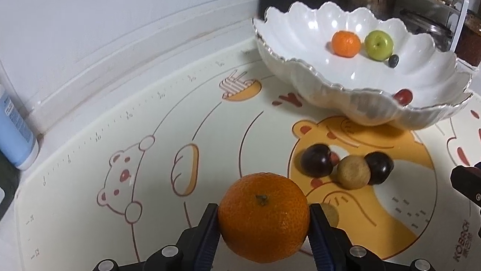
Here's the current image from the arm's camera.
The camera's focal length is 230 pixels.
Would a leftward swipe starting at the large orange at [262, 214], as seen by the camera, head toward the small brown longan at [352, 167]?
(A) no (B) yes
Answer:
A
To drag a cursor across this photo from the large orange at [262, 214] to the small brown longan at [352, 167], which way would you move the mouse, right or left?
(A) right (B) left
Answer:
A
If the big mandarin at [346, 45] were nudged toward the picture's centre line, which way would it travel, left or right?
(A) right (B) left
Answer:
B
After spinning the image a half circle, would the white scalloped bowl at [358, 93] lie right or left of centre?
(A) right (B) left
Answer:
B
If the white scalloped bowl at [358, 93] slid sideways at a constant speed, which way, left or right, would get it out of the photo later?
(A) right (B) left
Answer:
B
